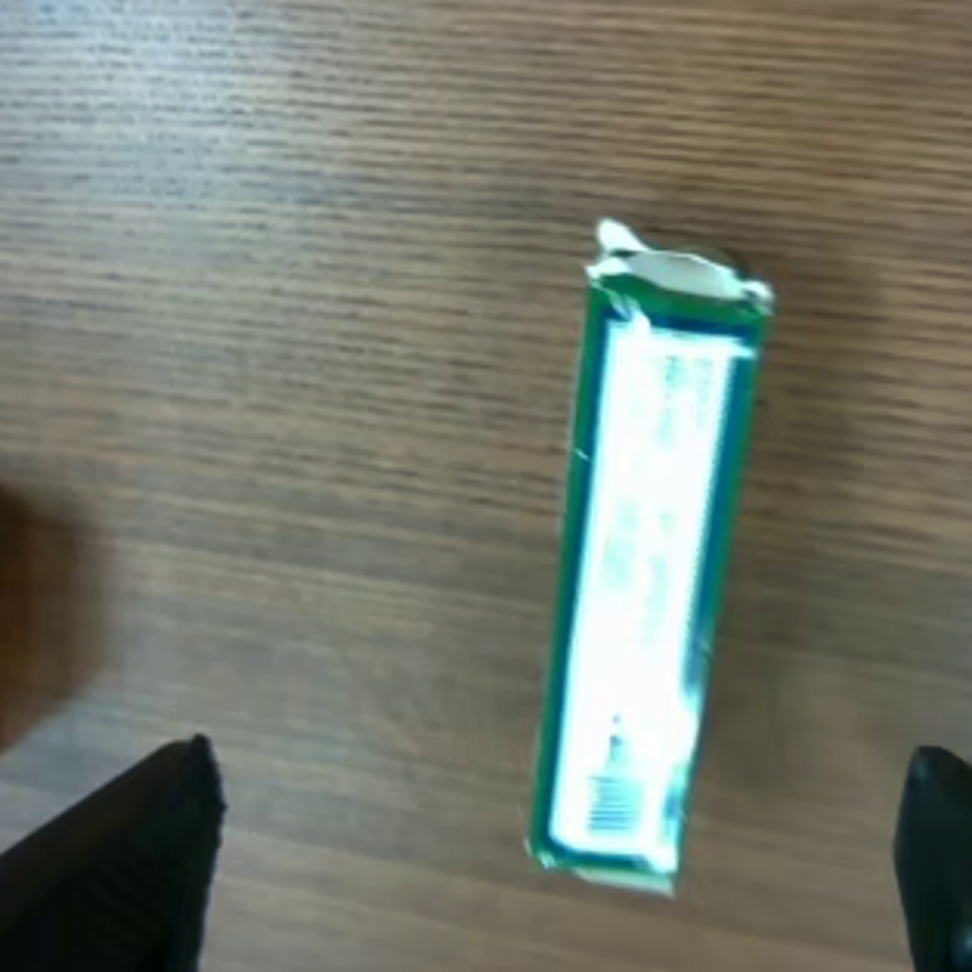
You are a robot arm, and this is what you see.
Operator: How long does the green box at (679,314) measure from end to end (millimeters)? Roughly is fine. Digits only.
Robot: 95
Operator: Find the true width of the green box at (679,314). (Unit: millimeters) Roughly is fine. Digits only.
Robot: 22
